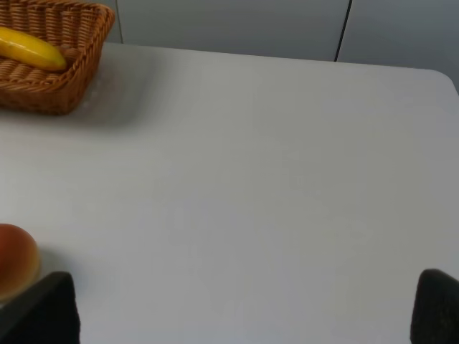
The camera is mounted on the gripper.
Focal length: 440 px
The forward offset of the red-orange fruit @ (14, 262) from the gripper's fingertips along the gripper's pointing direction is 200 mm.
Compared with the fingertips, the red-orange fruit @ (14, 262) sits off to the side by 167 mm to the left.
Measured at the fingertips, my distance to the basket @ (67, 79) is 431 mm.
